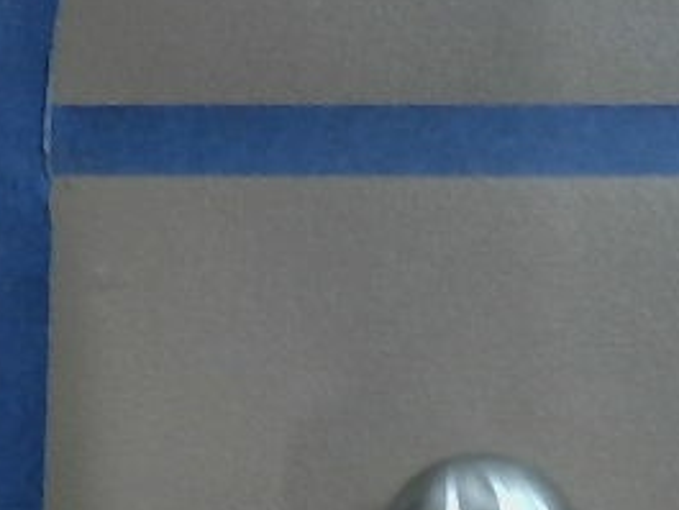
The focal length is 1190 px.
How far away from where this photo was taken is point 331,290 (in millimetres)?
159

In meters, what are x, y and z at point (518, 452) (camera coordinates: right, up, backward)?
(0.023, -0.026, -0.155)

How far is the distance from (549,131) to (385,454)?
49 millimetres

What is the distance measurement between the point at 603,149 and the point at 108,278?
2.69 inches

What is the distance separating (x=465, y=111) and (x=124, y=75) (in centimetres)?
4.6

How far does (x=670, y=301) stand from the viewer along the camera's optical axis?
15.8cm

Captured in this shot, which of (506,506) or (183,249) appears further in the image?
(183,249)

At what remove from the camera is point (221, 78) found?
0.165 metres

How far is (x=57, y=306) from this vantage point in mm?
159

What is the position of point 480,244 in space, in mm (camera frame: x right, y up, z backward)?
(19, 1, -160)

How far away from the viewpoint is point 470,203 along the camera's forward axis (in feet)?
0.527

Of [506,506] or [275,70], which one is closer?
[506,506]

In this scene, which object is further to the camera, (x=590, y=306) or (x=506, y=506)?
(x=590, y=306)

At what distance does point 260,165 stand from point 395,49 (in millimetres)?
24

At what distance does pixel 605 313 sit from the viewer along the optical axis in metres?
0.158

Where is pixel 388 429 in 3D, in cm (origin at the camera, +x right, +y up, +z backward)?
(0.6, -2.3, -15.5)

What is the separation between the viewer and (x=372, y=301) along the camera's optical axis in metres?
0.159

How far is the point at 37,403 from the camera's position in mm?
157

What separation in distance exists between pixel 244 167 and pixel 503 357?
4.3 centimetres

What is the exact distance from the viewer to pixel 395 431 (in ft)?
0.509
